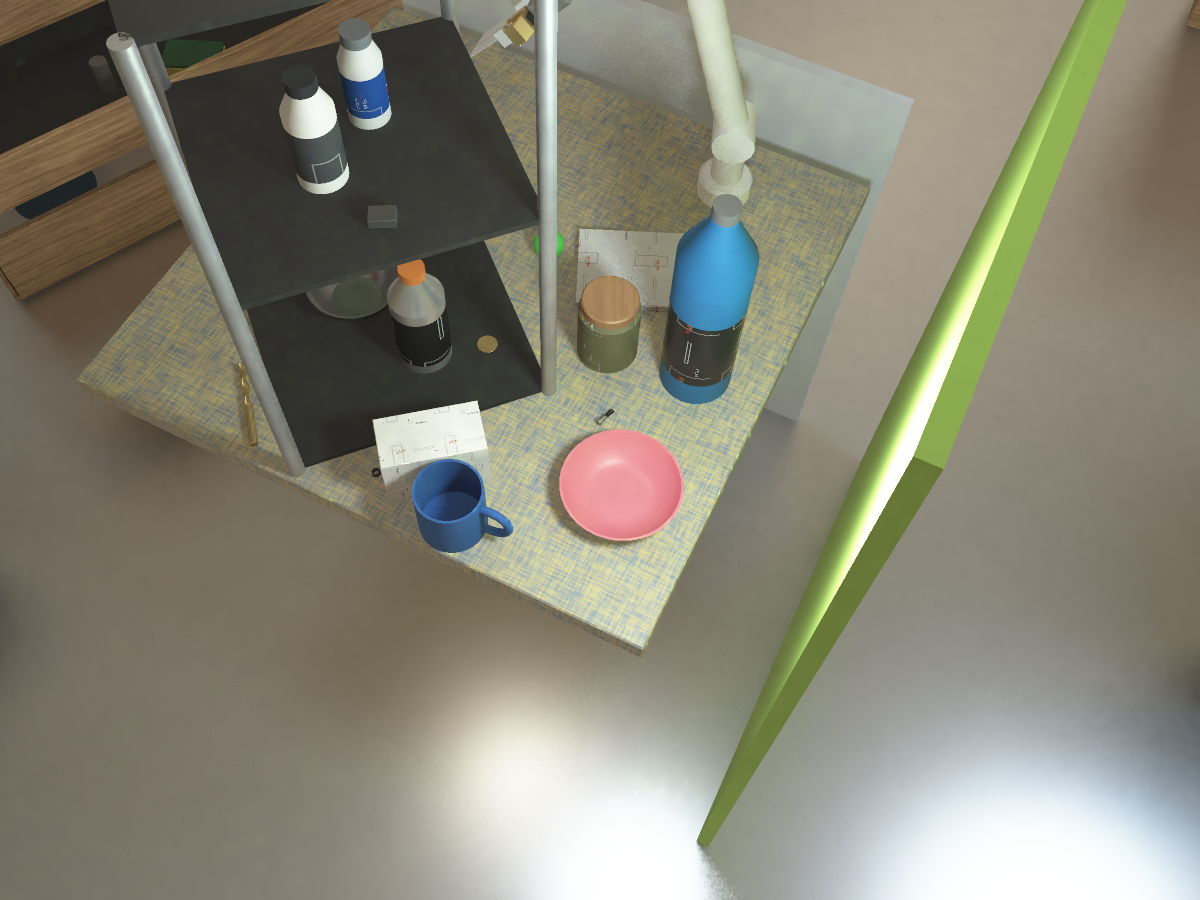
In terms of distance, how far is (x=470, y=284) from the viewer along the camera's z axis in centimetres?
148.1

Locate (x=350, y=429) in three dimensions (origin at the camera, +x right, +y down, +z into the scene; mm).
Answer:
(-293, -24, 1374)

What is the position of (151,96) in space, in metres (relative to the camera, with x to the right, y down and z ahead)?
(-0.323, -0.254, 0.841)

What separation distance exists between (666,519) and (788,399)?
91.5 cm

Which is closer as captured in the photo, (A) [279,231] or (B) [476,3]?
(A) [279,231]

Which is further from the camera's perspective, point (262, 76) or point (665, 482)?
point (665, 482)

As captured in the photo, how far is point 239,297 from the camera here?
1081mm

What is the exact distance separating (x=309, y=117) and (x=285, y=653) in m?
1.135

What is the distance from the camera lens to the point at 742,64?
1.574 m

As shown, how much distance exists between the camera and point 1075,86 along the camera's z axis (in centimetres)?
88.5

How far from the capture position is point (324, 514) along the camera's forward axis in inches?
82.06

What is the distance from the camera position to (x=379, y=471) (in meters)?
1.351

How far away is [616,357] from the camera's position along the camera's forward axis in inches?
55.02

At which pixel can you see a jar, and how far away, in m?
(608, 324), 1.341 m

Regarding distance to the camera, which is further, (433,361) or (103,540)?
(103,540)

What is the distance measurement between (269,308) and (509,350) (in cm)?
30.5

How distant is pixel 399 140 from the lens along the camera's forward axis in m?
1.181

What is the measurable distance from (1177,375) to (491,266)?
1.502m
